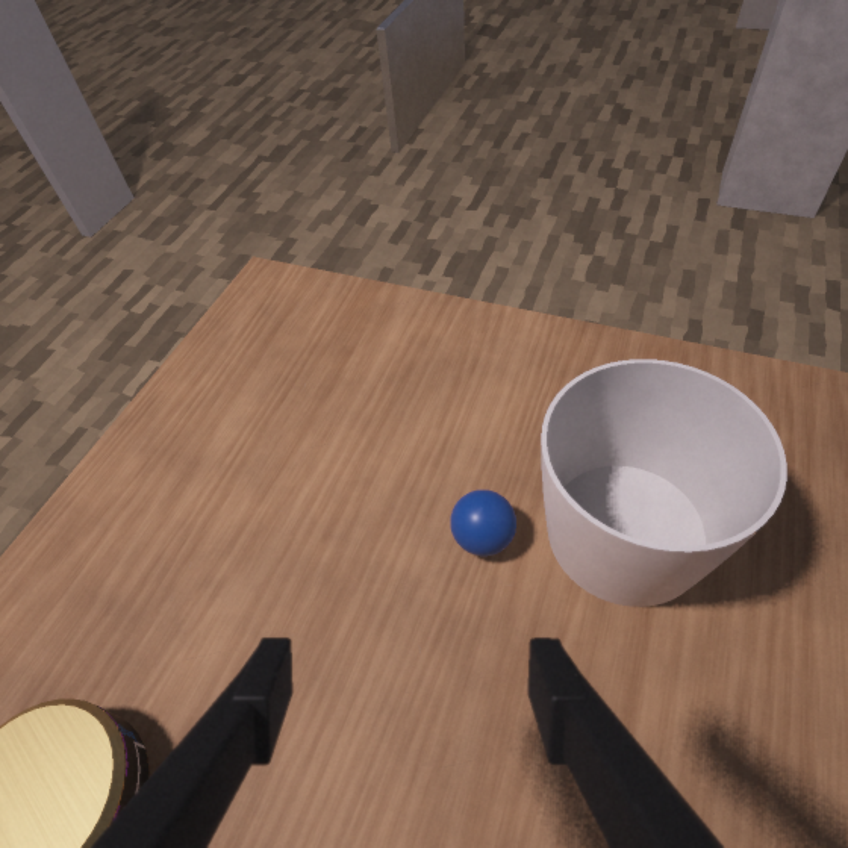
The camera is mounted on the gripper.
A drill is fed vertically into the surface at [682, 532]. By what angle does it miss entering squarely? 0°
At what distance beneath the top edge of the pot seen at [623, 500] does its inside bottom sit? 3.5 in
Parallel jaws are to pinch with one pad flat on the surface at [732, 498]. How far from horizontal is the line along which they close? 7°
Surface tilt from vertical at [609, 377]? 4°
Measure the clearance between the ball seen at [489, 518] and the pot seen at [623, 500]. 0.7 in
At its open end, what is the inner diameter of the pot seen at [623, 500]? 4.4 in
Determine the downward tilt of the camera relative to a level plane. 52°
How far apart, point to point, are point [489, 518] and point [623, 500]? 3.8 in
